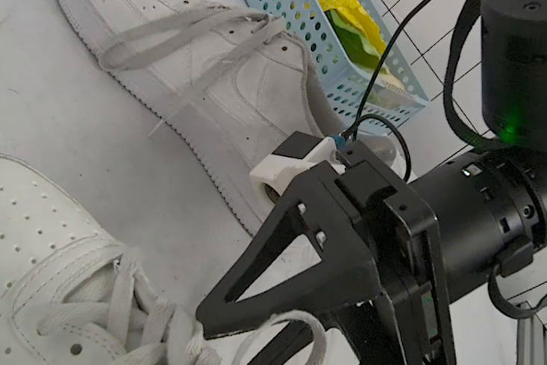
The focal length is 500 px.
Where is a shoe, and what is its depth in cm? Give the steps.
Pixel: (214, 64)
Edges: (145, 105), (252, 9)
Apparent span = √((252 − 145)² + (105 − 9)²) = 144 px
Real span ≈ 10.0 cm
Depth = focal length × real span ÷ apparent span = 500 × 10.0 ÷ 144 = 34.7 cm
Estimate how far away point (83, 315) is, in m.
0.184
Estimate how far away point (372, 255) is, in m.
0.193
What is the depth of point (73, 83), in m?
0.337
